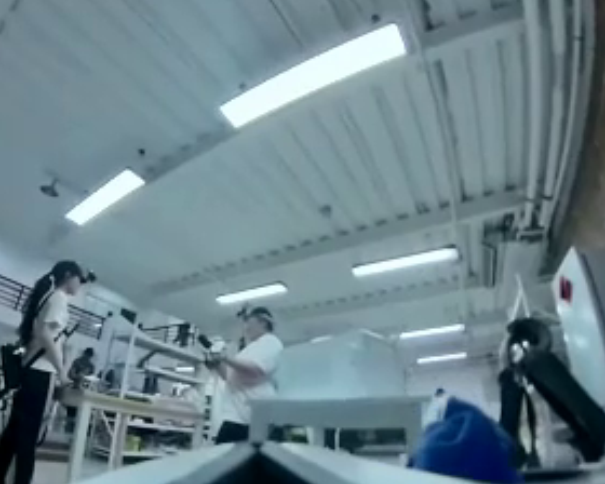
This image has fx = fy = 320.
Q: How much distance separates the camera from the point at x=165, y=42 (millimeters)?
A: 1873
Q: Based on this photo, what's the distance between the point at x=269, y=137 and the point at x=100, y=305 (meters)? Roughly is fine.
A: 4.17
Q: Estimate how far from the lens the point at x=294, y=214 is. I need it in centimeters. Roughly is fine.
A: 348
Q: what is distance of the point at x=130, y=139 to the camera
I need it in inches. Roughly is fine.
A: 98
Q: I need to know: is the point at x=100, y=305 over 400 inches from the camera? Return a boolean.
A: false
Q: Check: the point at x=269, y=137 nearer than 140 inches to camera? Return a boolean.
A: true
